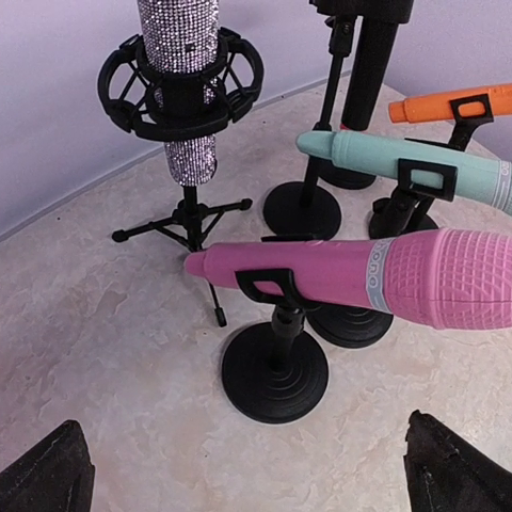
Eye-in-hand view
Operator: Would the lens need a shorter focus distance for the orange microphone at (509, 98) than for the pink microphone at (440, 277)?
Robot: no
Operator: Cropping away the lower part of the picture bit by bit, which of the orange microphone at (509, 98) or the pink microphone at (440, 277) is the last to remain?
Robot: the orange microphone
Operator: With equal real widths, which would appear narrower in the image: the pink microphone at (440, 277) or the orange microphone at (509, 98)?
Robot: the orange microphone
